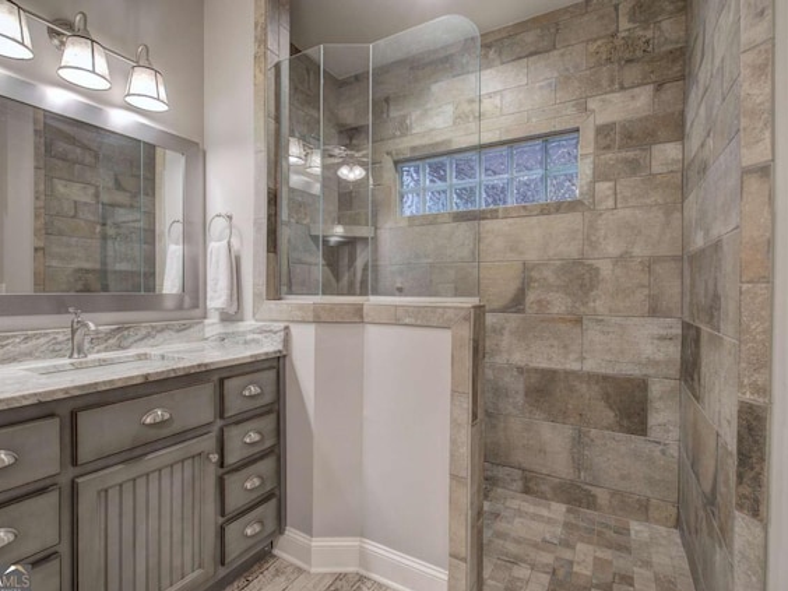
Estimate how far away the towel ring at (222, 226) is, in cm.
219.7
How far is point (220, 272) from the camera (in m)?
2.107
